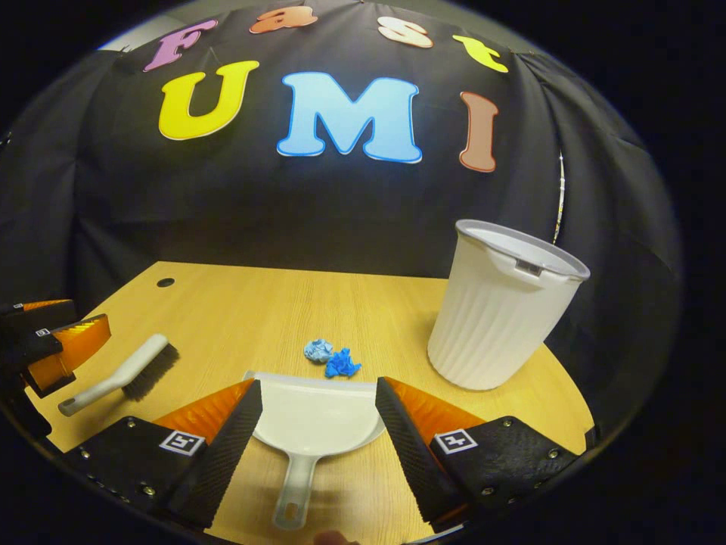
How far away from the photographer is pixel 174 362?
28.5 cm

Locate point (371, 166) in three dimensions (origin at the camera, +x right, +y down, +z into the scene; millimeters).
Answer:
(30, -279, 514)

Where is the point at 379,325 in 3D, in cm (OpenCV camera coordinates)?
(3.7, 12.7, 50.2)

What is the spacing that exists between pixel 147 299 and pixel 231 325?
0.278m

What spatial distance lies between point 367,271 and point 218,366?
49.7cm

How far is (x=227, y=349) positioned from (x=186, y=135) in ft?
1.971

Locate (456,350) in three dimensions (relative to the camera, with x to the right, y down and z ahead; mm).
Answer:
(147, 131, 332)

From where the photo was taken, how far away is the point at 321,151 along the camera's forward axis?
48.2cm

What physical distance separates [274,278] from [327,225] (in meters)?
0.221

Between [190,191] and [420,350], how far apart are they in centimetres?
71.0

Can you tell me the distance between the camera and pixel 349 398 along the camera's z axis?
300mm

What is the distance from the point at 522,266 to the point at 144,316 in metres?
0.689

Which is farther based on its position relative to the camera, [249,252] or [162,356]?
[249,252]

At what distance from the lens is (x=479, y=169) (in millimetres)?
525

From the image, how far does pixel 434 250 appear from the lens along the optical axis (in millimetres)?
659

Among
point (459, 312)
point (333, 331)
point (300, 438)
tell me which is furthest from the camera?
point (333, 331)

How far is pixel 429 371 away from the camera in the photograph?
0.388m

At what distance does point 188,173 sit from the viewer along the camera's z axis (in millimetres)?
462

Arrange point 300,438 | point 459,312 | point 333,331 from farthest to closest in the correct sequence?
point 333,331, point 459,312, point 300,438

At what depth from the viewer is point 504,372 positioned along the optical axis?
304mm

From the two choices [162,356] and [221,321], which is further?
[221,321]

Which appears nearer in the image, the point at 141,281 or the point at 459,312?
the point at 459,312

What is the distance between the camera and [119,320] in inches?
12.65
